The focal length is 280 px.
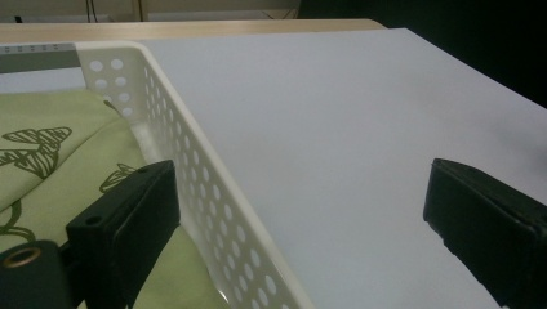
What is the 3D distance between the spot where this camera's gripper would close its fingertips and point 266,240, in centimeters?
3.7

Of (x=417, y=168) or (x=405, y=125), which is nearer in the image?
(x=417, y=168)

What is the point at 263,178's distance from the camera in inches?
9.98

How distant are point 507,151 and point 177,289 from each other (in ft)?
1.47

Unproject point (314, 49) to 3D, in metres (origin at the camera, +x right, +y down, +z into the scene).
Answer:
(0.067, -0.174, 0.460)

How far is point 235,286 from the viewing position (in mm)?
163

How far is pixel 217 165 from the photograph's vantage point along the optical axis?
0.15 meters

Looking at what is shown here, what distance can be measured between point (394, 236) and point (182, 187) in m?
0.18

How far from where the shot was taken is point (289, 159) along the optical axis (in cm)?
27.7

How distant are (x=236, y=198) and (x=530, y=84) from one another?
910 mm

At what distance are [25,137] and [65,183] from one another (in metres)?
0.04

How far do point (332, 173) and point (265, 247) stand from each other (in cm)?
16.6

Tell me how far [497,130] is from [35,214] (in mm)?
533

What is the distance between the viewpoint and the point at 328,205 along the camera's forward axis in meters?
0.25

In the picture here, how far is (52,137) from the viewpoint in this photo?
0.551 ft

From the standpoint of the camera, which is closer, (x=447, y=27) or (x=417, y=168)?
(x=417, y=168)

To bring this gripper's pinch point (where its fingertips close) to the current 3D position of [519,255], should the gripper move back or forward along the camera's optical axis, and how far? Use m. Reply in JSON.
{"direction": "back", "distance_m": 0.052}

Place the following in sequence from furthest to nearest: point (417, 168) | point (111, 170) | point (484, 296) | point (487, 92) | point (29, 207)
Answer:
point (487, 92) > point (417, 168) > point (484, 296) > point (111, 170) > point (29, 207)

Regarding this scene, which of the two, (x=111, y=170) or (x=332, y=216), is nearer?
(x=111, y=170)

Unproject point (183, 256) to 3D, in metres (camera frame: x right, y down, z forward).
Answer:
(-0.050, 0.057, 0.156)

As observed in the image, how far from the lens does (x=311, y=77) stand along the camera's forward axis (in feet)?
1.30

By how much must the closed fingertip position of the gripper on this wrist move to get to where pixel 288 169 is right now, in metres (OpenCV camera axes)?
(0.004, 0.006, 0.154)

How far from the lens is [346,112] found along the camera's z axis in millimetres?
357

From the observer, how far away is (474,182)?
0.07 metres

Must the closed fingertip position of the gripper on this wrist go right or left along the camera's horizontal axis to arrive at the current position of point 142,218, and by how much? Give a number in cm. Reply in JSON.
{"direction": "left", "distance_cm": 4.1}

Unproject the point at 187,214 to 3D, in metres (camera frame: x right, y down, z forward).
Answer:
(-0.063, 0.044, 0.206)

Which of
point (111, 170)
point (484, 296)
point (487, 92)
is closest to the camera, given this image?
point (111, 170)
